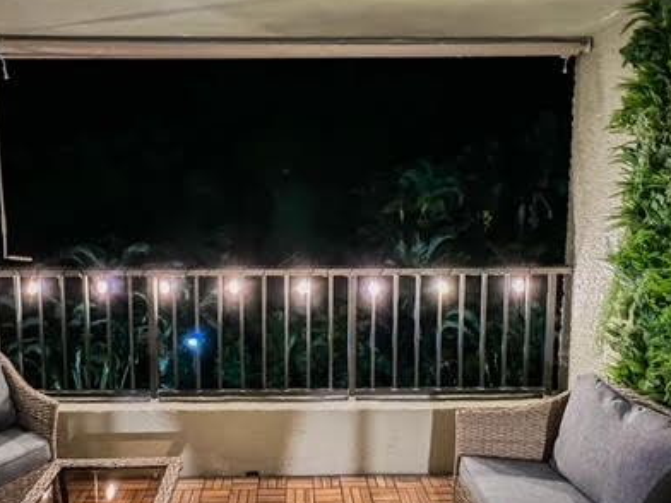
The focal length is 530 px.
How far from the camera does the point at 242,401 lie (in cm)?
312

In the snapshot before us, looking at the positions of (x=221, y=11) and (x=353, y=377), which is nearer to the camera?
(x=221, y=11)

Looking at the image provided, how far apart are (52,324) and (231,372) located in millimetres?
1478

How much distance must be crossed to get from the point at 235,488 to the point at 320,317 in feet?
5.45

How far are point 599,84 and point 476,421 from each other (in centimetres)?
195

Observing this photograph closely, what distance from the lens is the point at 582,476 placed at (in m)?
2.26

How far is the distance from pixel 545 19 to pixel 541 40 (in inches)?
10.3

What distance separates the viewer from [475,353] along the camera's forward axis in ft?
14.4

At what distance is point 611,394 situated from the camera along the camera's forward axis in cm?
235

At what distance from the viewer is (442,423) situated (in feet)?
10.5

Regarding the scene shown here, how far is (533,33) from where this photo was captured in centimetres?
300

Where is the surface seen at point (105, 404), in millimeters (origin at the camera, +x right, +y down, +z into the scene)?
(-1360, 898, 3037)

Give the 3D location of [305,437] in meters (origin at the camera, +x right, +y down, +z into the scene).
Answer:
(-0.19, 1.08, 3.12)

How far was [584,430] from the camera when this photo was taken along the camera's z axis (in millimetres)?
2318

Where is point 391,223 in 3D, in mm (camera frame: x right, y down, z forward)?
(410, -221, 4039)

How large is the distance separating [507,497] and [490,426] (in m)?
0.39

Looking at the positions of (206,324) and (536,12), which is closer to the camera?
(536,12)

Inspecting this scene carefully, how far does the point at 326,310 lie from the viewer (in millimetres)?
4395

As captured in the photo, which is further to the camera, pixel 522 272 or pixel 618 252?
pixel 522 272

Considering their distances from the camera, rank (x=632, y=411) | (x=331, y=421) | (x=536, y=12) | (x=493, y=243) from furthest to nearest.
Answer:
(x=493, y=243) > (x=331, y=421) > (x=536, y=12) > (x=632, y=411)

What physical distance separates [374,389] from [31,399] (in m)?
1.93

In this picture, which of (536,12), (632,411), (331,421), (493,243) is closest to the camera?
(632,411)

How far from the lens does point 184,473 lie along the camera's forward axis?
308 centimetres
